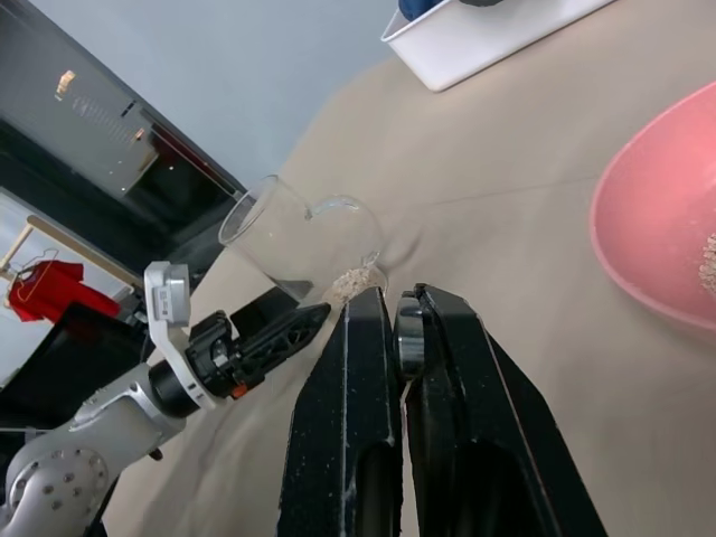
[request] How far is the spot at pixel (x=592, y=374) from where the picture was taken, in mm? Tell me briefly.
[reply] About 197 millimetres.
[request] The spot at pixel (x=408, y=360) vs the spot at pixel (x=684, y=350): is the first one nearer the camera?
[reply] yes
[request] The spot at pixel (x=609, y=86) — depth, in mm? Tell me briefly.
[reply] Around 313 millimetres.
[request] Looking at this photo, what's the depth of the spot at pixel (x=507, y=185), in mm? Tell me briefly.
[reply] 322 millimetres, roughly.
